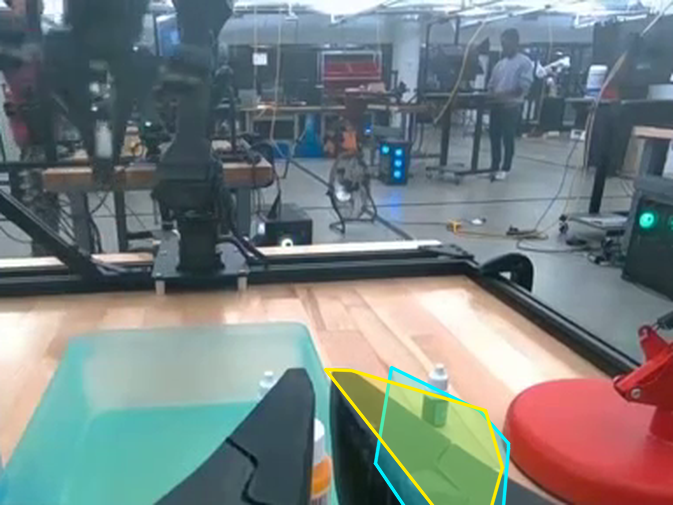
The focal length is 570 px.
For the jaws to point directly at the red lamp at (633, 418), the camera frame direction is down.
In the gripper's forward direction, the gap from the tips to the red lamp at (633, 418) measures 25cm.
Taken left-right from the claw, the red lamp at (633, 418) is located 25cm to the right.
